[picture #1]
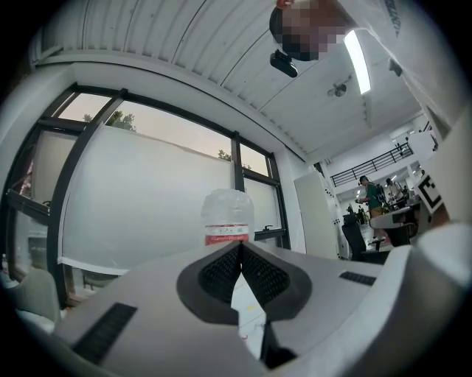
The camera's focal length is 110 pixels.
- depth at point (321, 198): 4 ft
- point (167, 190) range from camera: 3 ft
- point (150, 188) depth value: 3 ft
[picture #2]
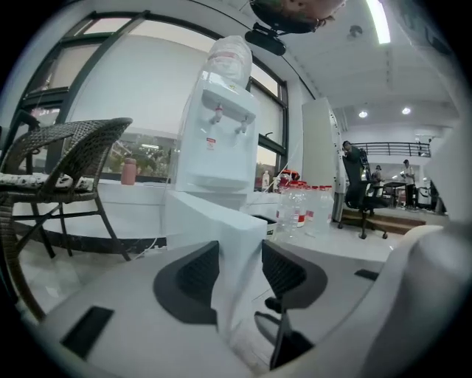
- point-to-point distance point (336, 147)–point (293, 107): 3 ft
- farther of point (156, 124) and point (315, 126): point (315, 126)
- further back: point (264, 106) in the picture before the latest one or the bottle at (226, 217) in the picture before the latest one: point (264, 106) in the picture before the latest one
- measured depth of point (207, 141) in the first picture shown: 4 ft
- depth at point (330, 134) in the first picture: 6 ft
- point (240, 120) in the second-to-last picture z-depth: 5 ft
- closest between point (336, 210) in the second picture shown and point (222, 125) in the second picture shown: point (222, 125) in the second picture shown
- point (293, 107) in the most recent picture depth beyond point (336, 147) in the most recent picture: 1 ft
